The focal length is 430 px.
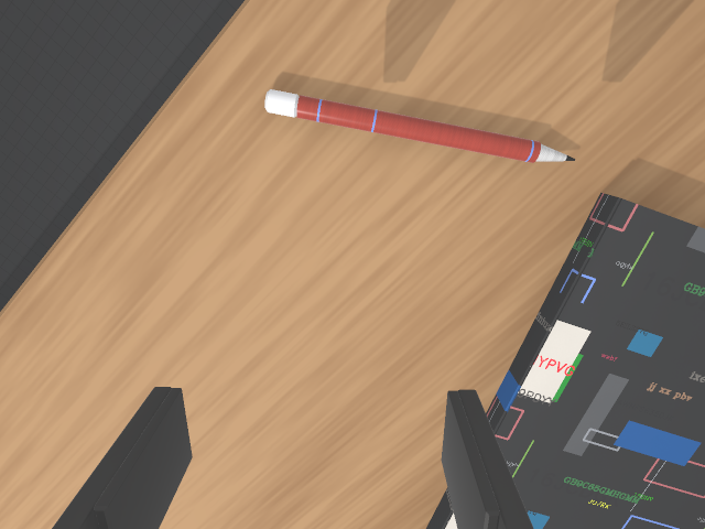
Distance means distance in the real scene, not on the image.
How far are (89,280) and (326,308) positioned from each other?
0.352 feet

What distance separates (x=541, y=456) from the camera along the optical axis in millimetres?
206

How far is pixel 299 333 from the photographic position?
0.202 m

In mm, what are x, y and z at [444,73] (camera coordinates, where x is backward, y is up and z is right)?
(-167, 74, 36)

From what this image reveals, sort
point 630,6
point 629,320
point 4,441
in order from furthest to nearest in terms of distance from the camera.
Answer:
point 4,441, point 629,320, point 630,6

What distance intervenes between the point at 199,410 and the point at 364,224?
4.92 inches

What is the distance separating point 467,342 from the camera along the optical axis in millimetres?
203

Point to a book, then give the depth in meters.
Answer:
[611,381], 0.193 meters

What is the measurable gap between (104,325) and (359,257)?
0.124 m

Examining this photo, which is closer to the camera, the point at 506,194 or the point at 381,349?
the point at 506,194

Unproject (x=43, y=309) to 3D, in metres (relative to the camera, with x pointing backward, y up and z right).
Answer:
(-0.199, -0.021, -0.142)

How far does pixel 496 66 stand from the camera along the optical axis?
6.55 inches

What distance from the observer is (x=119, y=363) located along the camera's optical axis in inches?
8.18

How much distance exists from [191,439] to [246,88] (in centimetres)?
17.1

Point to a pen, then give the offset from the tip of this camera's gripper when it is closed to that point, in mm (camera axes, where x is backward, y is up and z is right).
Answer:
[410,128], offset (-57, 92, 31)

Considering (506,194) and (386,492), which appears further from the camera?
(386,492)

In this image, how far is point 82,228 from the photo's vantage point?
0.187 metres

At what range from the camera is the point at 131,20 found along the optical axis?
0.909 meters

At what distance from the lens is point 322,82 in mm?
168
